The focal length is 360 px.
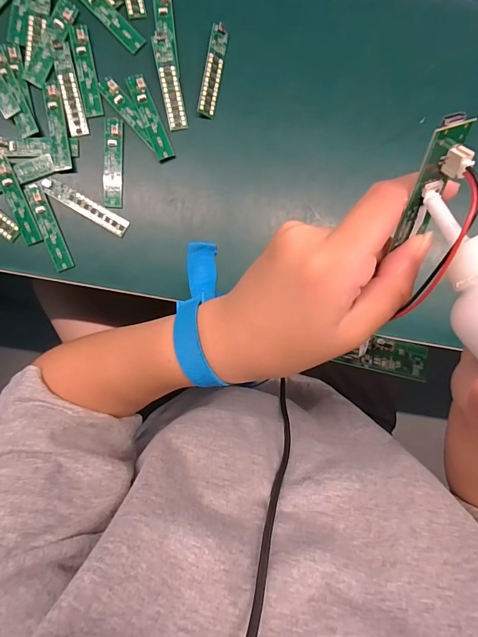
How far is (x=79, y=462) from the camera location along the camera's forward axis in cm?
22.6

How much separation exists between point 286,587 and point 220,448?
90 mm

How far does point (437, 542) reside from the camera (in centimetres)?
22.8

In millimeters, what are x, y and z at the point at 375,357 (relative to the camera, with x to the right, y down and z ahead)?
(84, 24, 219)

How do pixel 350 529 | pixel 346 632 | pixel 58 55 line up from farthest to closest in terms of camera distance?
pixel 58 55 > pixel 350 529 > pixel 346 632

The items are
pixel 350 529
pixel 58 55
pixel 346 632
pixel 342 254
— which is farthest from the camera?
pixel 58 55

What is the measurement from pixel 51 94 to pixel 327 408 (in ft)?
1.353

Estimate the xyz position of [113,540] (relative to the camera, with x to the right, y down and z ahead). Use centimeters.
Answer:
(-5.9, 10.5, 16.8)

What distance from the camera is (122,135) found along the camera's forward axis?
0.346 metres

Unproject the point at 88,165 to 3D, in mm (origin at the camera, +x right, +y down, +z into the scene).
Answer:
(-148, -150, 350)

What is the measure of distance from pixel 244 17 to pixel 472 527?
1.545 ft

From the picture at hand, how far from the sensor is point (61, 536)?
17.8 centimetres

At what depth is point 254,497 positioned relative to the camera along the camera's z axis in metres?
0.239

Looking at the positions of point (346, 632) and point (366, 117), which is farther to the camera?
point (366, 117)

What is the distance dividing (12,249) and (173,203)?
167 mm

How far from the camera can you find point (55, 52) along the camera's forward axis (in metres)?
0.338

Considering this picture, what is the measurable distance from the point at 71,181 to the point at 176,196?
4.05 inches

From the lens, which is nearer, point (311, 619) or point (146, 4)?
point (311, 619)

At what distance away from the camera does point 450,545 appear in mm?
226

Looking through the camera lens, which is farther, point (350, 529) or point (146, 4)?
point (146, 4)

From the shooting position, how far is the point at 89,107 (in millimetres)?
346

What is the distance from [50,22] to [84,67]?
5.0 centimetres

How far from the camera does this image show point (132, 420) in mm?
285
